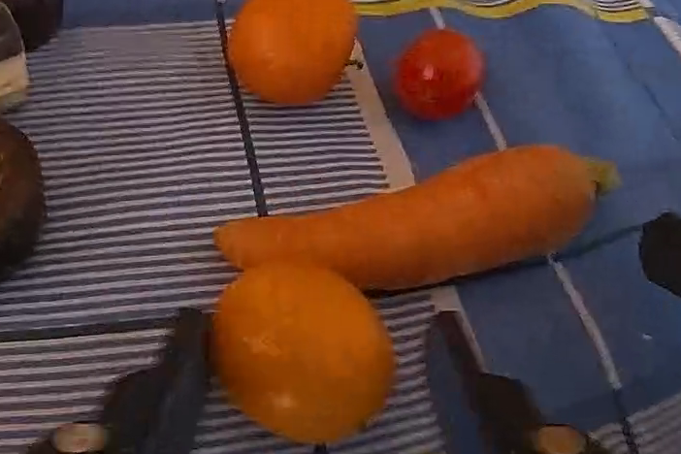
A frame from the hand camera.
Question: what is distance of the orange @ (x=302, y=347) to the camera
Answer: 4 inches

